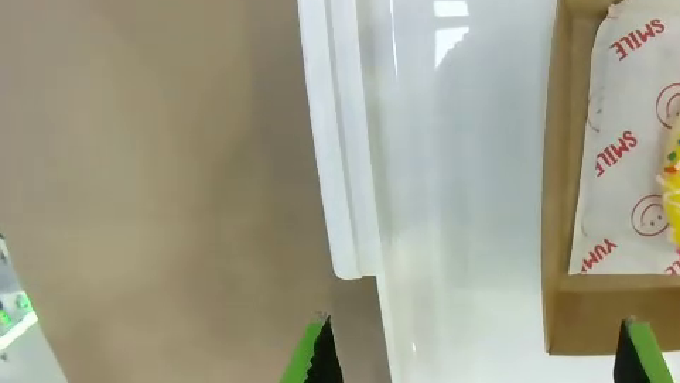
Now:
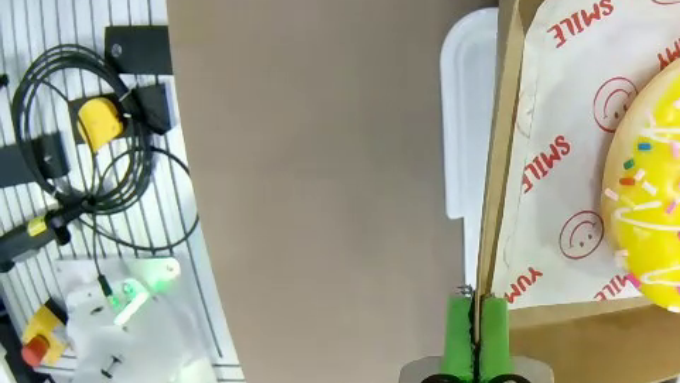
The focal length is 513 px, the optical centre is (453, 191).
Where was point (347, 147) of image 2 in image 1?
[155, 116]
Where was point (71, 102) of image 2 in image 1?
out of view
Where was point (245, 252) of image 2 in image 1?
[58, 290]
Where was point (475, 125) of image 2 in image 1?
[399, 58]
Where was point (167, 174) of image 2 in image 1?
hidden
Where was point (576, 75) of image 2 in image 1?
moved
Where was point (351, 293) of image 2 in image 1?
[211, 378]
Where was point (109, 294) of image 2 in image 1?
[1, 310]
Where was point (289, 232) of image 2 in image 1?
[101, 267]
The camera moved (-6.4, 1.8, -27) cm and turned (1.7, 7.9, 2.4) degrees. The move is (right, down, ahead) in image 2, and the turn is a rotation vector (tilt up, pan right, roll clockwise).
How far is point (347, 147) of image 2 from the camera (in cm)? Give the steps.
In image 1: (155, 116)
Lens distortion: too large to triangulate
Depth by eye ≈ 44.8 cm
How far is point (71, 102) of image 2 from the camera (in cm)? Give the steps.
In image 1: out of view, so can't triangulate
Depth by eye ≈ 52.2 cm
